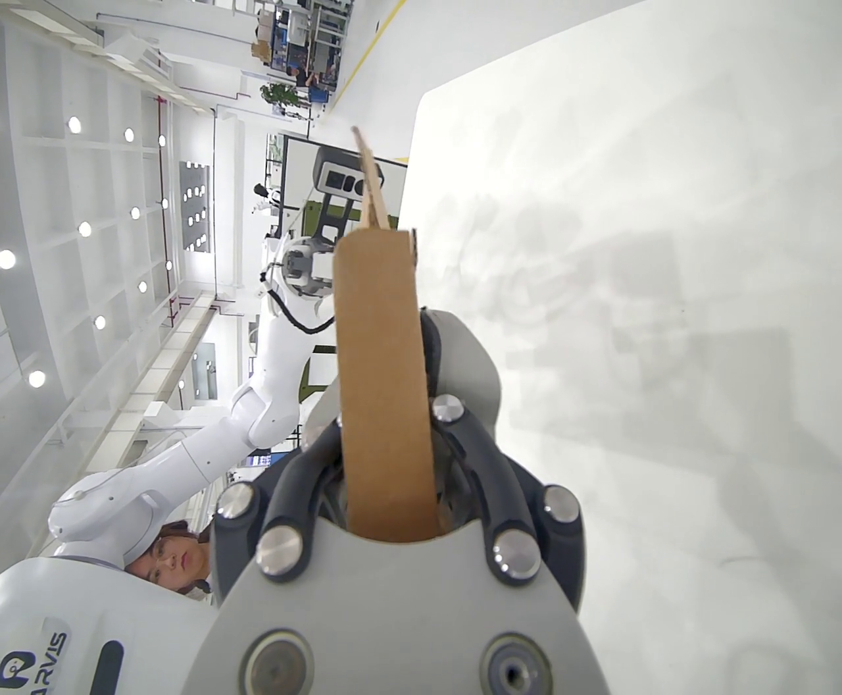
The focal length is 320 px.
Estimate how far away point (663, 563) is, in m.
0.183
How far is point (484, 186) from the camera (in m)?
0.378
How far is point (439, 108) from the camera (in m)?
0.487
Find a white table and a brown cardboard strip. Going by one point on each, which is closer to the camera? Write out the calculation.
White table: at (658, 262), depth ~ 19.6 cm
Brown cardboard strip: at (381, 368), depth ~ 8.6 cm
Depths: 8.6 < 19.6
Closer: brown cardboard strip
